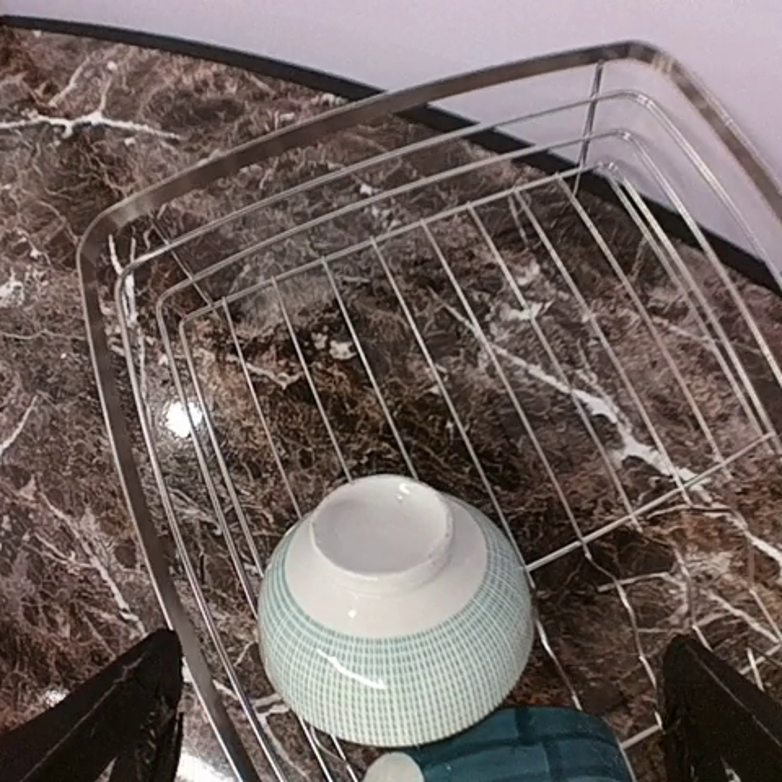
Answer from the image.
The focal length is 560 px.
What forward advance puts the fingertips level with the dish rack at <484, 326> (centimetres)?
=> 23.8 cm
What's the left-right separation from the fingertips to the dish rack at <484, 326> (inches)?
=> right by 1.4 in
